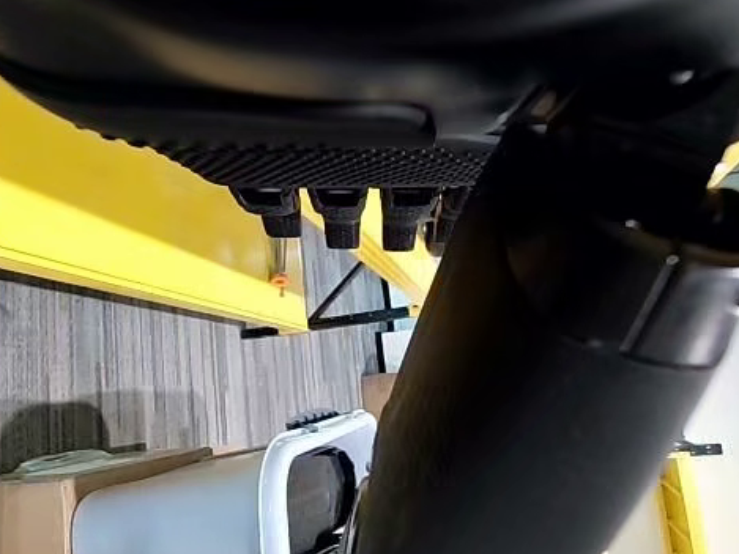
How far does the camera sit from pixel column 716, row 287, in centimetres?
4 centimetres
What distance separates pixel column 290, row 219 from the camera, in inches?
6 inches
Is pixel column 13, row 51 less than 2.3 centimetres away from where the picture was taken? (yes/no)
no
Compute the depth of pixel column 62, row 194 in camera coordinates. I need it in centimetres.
58 centimetres
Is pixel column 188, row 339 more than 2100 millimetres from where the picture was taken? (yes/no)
no
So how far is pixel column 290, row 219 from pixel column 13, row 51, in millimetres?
89 millimetres
